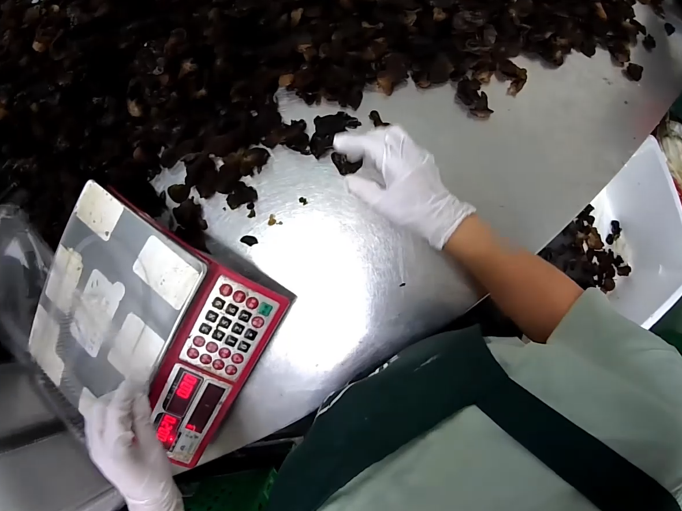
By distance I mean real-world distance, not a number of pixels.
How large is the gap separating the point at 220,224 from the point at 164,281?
0.438ft

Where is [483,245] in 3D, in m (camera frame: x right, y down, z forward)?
(0.153, -0.008, 0.359)

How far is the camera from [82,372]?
353 millimetres

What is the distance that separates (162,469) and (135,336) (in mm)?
155

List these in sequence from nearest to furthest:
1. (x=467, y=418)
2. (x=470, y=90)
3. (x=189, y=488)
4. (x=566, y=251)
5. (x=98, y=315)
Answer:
(x=467, y=418) → (x=98, y=315) → (x=470, y=90) → (x=189, y=488) → (x=566, y=251)

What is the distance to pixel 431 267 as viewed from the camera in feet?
1.45

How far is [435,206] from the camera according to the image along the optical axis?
13.91 inches

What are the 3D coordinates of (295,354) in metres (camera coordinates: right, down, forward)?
(-0.057, 0.129, 0.448)

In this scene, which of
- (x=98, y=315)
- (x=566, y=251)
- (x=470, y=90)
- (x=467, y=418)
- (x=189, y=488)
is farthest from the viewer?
(x=566, y=251)

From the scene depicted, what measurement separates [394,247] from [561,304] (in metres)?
0.22

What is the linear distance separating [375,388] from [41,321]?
444 mm

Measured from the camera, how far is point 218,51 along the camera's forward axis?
1.331 feet

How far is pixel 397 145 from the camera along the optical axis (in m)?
0.35

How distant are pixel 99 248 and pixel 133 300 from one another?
8.2 cm

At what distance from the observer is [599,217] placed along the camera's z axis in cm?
83.6

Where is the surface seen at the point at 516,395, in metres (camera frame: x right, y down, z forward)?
(0.122, 0.099, 0.212)

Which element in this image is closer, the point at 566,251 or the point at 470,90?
the point at 470,90

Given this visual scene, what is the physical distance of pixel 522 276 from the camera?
1.150ft

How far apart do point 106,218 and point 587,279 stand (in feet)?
3.72

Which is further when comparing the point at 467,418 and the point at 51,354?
the point at 51,354

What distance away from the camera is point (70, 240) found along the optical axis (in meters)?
0.36

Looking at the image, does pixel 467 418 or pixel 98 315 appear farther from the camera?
pixel 98 315

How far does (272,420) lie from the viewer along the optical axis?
44.3cm
